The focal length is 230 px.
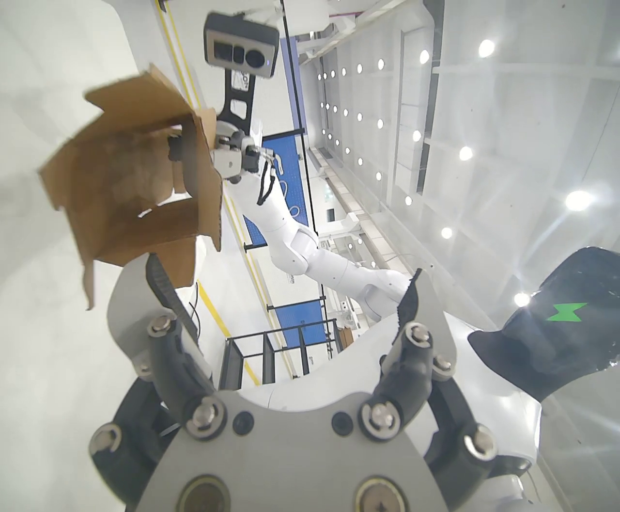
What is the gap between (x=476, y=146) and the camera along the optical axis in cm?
339.8

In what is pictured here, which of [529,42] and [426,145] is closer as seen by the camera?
[529,42]

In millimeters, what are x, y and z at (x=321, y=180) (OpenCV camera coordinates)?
(714, -2242, 6488)

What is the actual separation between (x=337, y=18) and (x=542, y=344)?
635.4 cm

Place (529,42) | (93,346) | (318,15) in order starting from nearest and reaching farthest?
1. (93,346)
2. (529,42)
3. (318,15)

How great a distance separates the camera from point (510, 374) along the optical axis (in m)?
0.35

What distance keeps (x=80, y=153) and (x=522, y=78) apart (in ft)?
14.54

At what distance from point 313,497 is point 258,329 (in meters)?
3.68

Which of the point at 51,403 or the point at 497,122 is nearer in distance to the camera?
the point at 51,403

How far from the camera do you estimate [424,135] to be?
4.28m

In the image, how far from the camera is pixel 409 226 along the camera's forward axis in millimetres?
5270

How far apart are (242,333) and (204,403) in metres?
2.94

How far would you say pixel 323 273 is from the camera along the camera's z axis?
584 mm

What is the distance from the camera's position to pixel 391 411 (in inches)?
2.25

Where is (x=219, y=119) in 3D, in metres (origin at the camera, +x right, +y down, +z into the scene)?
(-0.093, -0.170, 0.275)

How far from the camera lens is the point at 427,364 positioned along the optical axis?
7.1 centimetres

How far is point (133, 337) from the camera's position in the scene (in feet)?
0.24
